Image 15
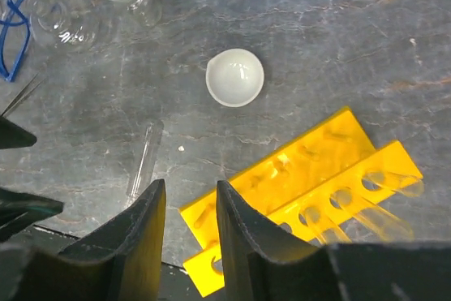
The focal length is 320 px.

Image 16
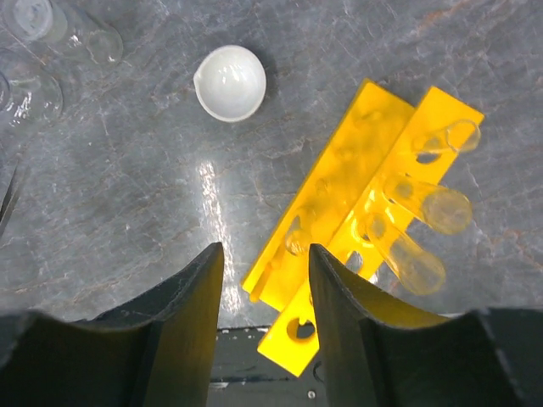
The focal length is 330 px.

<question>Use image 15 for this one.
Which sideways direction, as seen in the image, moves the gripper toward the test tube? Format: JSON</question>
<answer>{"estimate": "left"}</answer>
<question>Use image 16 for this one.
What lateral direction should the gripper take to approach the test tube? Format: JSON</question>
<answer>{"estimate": "right"}</answer>
